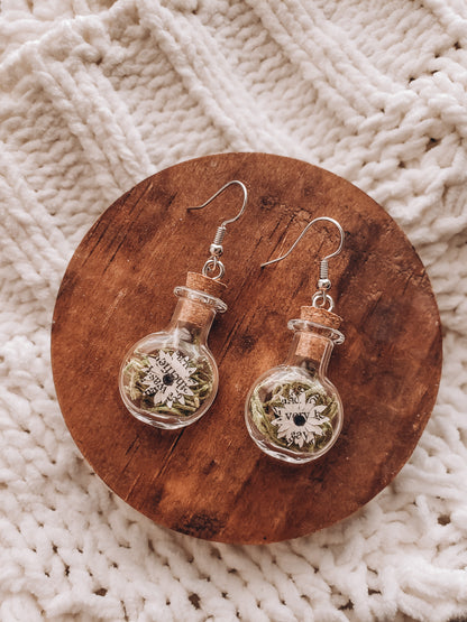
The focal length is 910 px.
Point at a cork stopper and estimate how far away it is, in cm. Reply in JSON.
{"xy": [198, 307], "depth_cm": 22.0}
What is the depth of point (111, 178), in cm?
24.9
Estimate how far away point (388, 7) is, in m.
0.254
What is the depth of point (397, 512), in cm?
23.7
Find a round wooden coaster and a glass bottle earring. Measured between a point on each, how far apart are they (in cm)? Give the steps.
Round wooden coaster: at (247, 345), depth ≈ 22.8 cm
Glass bottle earring: at (301, 382), depth ≈ 21.7 cm
Difference in the image plane ≈ 1.5 cm
Depth difference = 22.8 − 21.7 = 1.1 cm
Total distance = √(difference in the image plane² + depth difference²) = √(1.5² + 1.1²) = 1.9 cm
